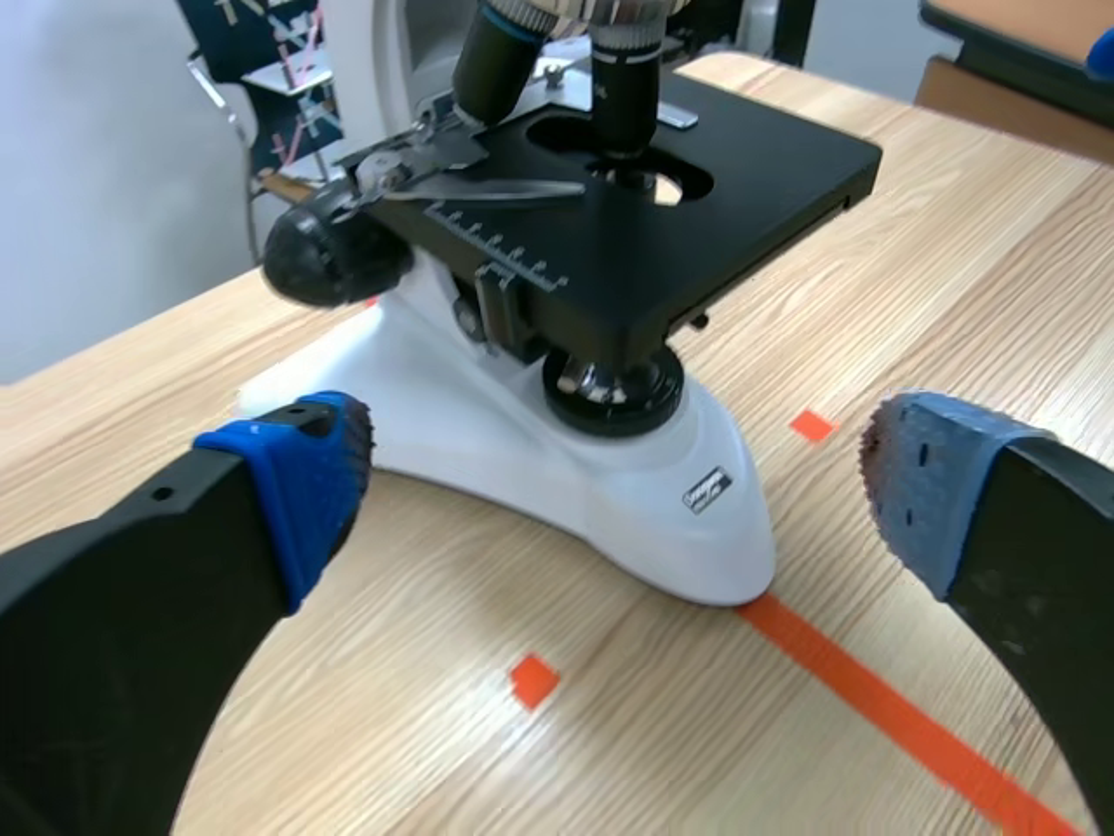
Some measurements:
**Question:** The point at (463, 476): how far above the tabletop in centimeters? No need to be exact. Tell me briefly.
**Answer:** It's 3cm up.

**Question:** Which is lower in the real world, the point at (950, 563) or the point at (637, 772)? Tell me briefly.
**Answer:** It's the point at (637, 772).

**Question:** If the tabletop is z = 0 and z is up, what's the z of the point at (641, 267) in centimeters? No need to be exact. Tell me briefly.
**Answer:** It's 19cm up.

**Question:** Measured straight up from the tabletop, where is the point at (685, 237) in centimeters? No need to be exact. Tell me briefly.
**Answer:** It's 19cm up.

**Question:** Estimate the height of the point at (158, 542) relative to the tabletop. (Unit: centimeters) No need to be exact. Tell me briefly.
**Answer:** It's 24cm up.

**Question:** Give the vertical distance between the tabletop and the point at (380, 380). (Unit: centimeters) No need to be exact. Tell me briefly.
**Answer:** It's 6cm up.

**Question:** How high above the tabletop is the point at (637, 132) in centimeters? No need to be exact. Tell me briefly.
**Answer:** It's 20cm up.

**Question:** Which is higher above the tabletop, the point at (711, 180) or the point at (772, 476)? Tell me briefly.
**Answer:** It's the point at (711, 180).

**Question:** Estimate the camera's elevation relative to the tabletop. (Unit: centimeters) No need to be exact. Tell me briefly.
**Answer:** It's 30cm up.

